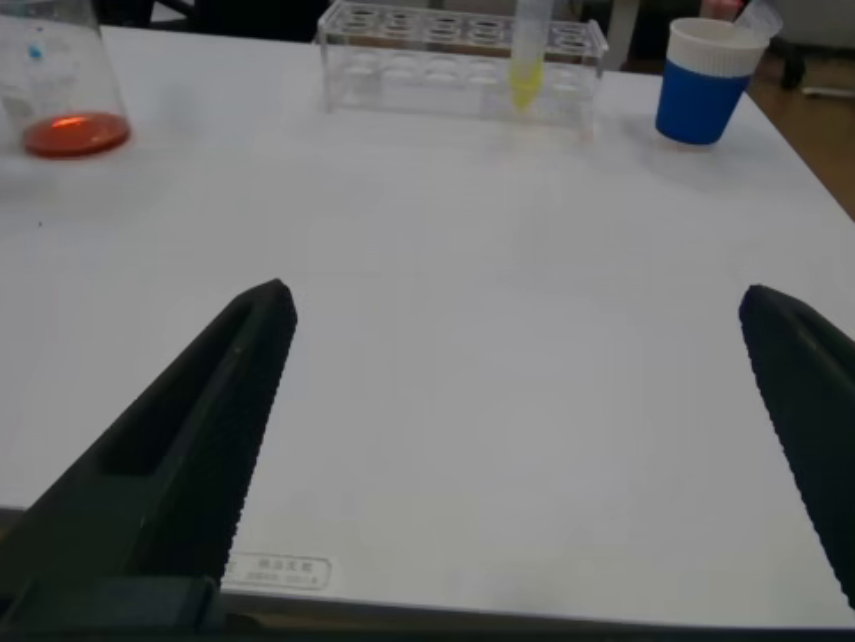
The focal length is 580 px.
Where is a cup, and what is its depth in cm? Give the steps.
Location: (718, 47)
Opposite edges: (662, 75), (745, 88)
Size in the image = √((745 − 662)² + (88 − 75)²) = 84 px
Physical size ≈ 6.6 cm
Distance from the camera = focal length × physical size / size in the image = 580 × 6.6 / 84 = 45.6 cm
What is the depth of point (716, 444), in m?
0.271
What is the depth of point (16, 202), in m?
0.380
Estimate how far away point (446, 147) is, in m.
0.480
